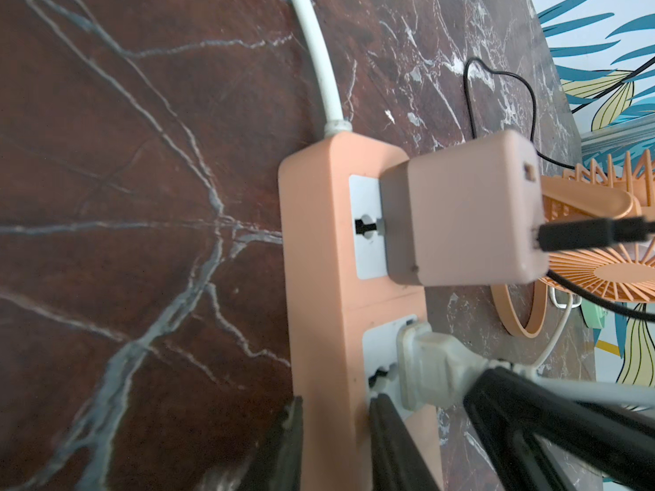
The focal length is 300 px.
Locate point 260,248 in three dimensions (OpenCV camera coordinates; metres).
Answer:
(-0.025, 0.001, 0.110)

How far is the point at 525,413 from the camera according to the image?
0.264 feet

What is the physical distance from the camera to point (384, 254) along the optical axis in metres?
0.106

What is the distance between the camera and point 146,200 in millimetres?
87

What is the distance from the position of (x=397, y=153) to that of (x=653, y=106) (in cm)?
85.1

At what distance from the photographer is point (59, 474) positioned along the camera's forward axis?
0.234 ft

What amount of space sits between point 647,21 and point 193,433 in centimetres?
79.5

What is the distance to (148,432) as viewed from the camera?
8.3 centimetres

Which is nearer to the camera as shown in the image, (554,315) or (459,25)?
(459,25)

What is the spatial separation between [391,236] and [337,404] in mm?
55

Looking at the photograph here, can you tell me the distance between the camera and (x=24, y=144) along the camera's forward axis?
7.1 centimetres

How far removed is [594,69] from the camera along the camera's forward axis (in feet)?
1.828

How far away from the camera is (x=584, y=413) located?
74 mm

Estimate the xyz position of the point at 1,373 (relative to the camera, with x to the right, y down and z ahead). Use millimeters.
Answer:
(-71, 26, 67)

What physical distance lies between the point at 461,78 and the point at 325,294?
23.5cm

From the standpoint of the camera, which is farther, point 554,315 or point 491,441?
point 554,315

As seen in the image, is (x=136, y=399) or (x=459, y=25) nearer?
(x=136, y=399)

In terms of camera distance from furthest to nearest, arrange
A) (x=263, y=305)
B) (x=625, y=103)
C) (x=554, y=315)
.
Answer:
(x=625, y=103) > (x=554, y=315) > (x=263, y=305)

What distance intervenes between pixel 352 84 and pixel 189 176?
0.324 ft

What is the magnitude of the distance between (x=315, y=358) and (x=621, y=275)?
270 mm

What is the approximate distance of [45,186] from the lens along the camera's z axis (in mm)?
73

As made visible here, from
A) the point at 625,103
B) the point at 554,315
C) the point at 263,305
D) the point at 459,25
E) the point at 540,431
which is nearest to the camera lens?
the point at 540,431

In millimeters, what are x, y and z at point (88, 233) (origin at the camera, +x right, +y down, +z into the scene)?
(-62, -3, 78)
